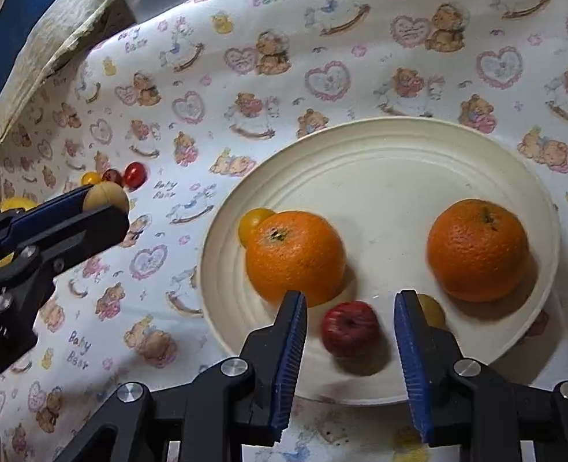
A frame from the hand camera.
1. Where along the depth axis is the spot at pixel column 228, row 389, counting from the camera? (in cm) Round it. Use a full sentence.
The camera sees the spot at pixel column 228, row 389 at a depth of 7 centimetres.
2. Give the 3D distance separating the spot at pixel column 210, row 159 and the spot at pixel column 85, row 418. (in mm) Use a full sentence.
The distance of the spot at pixel column 210, row 159 from the spot at pixel column 85, row 418 is about 243 millimetres.
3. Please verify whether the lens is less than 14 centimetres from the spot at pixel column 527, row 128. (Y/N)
N
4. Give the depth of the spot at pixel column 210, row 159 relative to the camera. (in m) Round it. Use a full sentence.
In this image, the depth of the spot at pixel column 210, row 159 is roughly 0.32 metres.
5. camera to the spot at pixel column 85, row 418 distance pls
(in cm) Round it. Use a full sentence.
The range from the camera to the spot at pixel column 85, row 418 is 18 centimetres.
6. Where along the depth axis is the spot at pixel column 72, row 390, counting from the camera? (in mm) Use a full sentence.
The depth of the spot at pixel column 72, row 390 is 199 millimetres.
